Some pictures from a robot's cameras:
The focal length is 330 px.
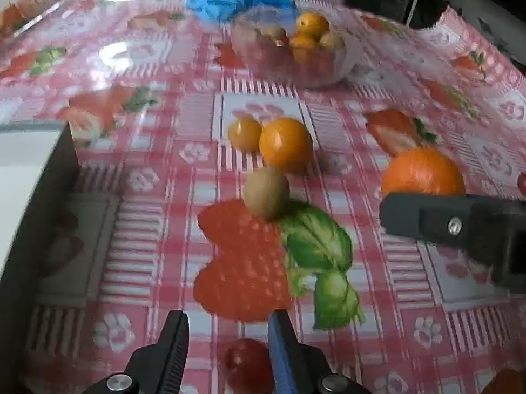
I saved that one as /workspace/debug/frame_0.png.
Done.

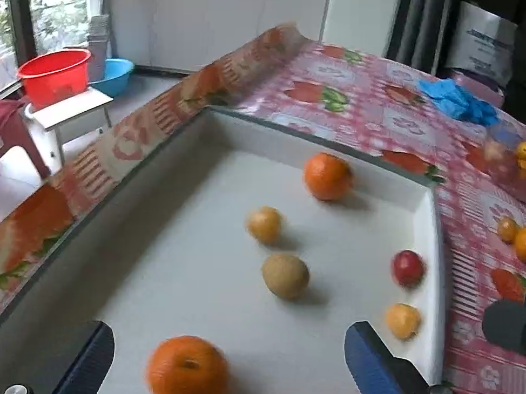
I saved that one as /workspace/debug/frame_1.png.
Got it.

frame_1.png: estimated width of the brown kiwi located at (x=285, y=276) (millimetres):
28
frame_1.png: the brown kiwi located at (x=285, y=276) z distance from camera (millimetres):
180
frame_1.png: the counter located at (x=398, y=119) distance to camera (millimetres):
382
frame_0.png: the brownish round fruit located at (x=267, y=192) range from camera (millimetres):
169
